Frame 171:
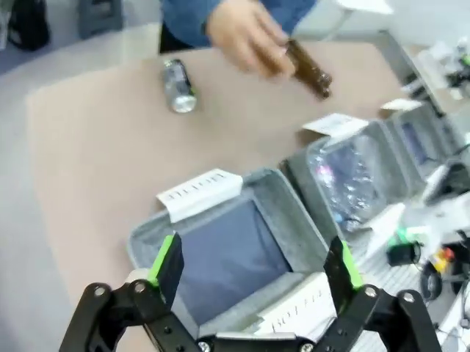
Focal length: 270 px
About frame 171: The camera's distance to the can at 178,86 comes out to 20.0 inches.
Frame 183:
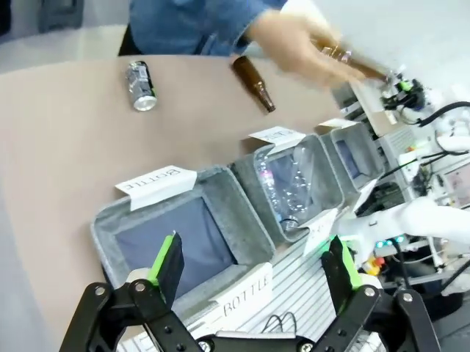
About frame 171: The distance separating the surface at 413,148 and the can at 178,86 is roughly 30.3 inches.
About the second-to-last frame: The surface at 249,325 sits 14.4 inches from the camera.
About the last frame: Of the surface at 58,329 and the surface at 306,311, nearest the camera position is the surface at 58,329.
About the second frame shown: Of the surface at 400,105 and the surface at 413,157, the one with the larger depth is the surface at 413,157.
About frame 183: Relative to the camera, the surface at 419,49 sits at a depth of 97.9 inches.
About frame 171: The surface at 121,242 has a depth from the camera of 17.0 inches.
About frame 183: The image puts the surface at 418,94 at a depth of 25.4 inches.
